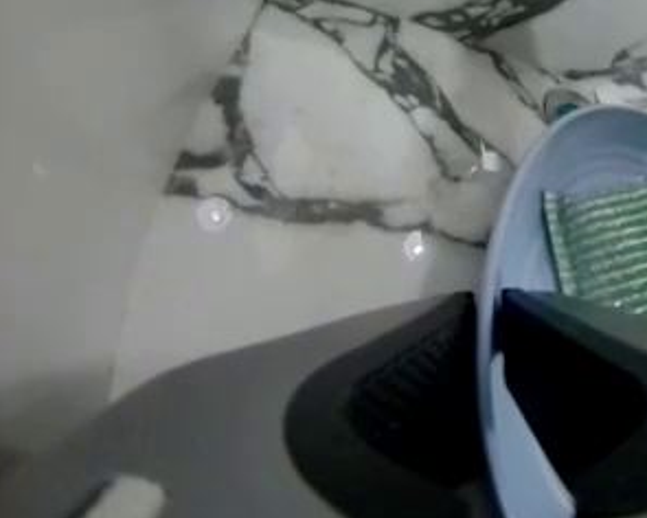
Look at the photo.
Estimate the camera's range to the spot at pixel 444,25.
14.5 cm.

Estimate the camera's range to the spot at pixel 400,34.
14.6 cm.

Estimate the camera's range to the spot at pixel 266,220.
11.9 cm.

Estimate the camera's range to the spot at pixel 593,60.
13.0 cm.

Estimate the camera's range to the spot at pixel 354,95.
13.5 cm.

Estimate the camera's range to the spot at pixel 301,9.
14.4 cm.

